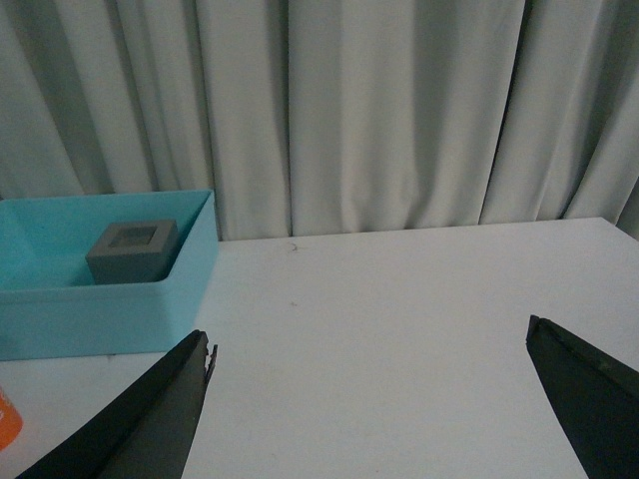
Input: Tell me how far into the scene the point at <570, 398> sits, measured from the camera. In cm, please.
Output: 8.5 cm.
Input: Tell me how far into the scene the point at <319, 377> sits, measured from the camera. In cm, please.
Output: 42.0 cm.
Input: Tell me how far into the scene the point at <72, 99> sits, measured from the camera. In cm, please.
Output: 53.7 cm.
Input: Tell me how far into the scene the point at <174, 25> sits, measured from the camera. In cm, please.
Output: 48.0 cm.
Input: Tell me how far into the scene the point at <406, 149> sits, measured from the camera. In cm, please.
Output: 60.7 cm.
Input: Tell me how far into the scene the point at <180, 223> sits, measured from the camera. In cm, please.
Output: 61.1 cm.
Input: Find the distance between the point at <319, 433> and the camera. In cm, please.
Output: 36.5 cm.
